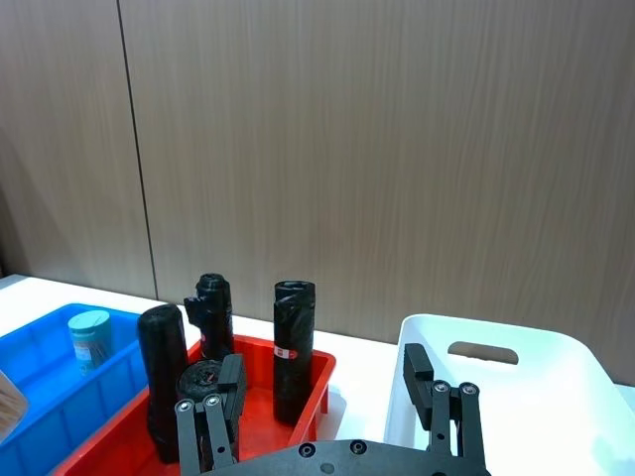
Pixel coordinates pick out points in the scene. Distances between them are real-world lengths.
Say how far point 91,271 is from point 348,378. 55.2 centimeters
Where along the depth axis is point 196,179, counting from the camera? 63.4 centimeters
How far into the scene is point 348,378, counting from the camera? 53.5 centimeters
